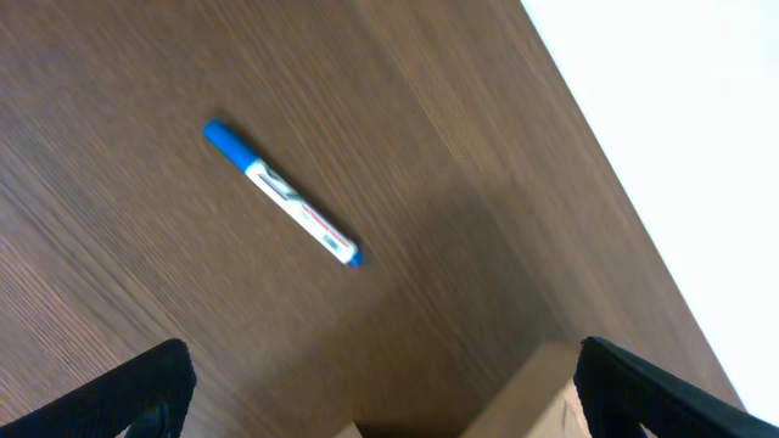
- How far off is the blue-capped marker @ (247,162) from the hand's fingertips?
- Approximately 21.0 centimeters
